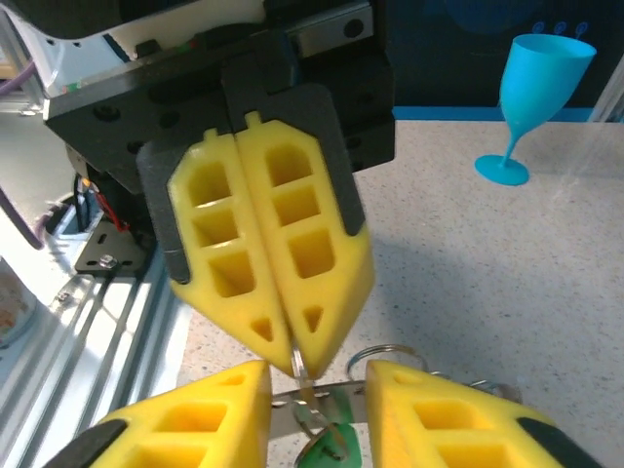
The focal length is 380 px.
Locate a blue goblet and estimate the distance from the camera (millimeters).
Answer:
(541,88), 422 millimeters

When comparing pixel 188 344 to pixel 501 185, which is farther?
pixel 501 185

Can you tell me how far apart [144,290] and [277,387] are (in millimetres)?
165

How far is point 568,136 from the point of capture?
619 mm

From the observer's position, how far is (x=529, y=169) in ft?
1.785

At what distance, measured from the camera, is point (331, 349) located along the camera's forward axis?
0.093 meters

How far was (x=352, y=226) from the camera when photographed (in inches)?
3.64

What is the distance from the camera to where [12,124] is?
0.600 meters

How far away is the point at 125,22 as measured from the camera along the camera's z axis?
0.286 feet

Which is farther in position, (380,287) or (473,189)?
(473,189)

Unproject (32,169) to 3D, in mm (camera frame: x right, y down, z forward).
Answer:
(-382, -94, 513)

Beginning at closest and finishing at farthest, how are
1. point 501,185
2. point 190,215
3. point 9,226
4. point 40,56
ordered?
point 190,215 < point 40,56 < point 9,226 < point 501,185

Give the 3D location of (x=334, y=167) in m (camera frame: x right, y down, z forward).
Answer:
(0.005, -0.018, 0.095)

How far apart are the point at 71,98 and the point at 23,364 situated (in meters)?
0.298

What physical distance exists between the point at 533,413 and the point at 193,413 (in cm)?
6.1

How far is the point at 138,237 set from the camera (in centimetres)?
40.7

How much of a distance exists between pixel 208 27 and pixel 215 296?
8.0cm

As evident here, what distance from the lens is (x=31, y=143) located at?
561 mm
